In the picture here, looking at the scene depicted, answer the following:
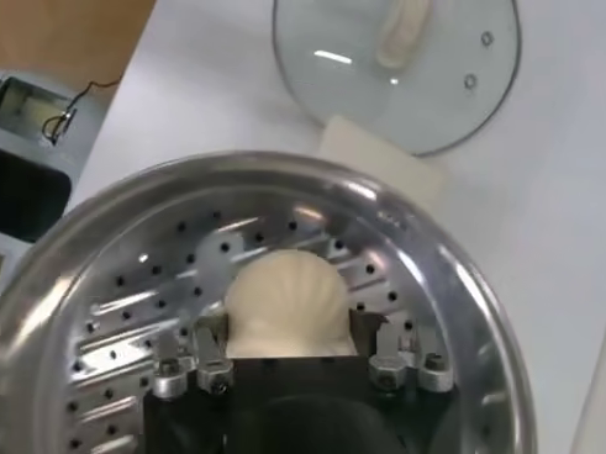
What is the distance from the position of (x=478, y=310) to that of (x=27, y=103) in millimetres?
1153

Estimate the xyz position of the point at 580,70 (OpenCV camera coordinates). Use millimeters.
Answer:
(328, -184, 498)

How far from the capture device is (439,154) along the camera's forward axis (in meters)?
0.467

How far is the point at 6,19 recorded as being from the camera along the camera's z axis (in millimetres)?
1142

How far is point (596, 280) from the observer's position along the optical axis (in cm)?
47.6

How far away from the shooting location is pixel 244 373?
6.18 inches

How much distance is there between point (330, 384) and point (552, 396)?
42.2cm

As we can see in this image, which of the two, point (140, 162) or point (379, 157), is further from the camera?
point (140, 162)

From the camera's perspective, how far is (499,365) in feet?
0.732

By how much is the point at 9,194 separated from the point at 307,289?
2.670ft

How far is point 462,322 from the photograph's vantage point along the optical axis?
24.1cm

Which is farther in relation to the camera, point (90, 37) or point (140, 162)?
point (90, 37)

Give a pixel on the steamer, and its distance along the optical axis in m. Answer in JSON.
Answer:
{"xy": [56, 309], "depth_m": 0.245}

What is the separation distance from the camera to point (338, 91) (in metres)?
0.450

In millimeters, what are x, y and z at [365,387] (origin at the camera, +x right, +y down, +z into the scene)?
(23, 60, 151)

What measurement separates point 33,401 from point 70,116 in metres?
0.860

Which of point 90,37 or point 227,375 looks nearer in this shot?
point 227,375

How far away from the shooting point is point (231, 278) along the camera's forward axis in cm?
27.7
